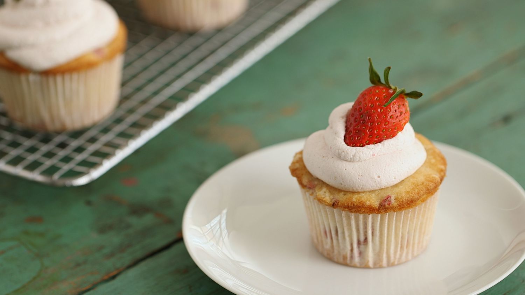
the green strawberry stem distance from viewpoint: 0.423 metres.
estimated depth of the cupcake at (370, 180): 0.422 metres.
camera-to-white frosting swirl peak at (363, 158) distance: 0.424 metres.
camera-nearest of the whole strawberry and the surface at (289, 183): The whole strawberry.
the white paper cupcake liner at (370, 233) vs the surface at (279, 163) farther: The surface at (279, 163).
